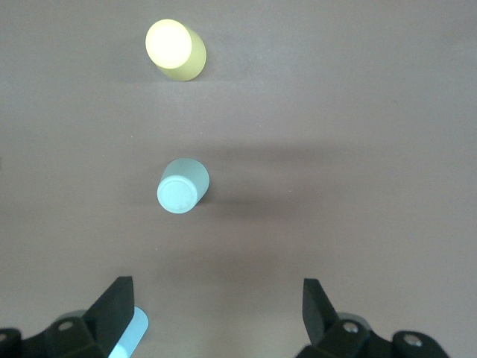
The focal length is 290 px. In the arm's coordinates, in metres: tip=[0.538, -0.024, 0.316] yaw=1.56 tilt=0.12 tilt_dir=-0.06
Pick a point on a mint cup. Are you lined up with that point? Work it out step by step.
Mint cup: pixel (182, 187)
Going straight down, the gripper lands at: (232, 171)
Error right in the image ~ -0.067 m
Error up in the image ~ -0.006 m
Image right, in the arm's axes = (cos(yaw), sin(yaw)) = (cos(1.56), sin(1.56)) = (0.011, 1.000)
Image up, in the arm's axes = (-sin(yaw), cos(yaw)) = (-1.000, 0.011)
Move = error right * image right + error up * image up = -0.067 * (0.011, 1.000) + (-0.006) * (-1.000, 0.011) = (0.005, -0.067) m
Goal = tip + move = (0.538, -0.024) + (0.005, -0.067) = (0.543, -0.091) m
Distance to move = sqrt(0.005**2 + (-0.067)**2) = 0.067 m
Lined up (within 0.02 m)? 0.067 >= 0.02, so no
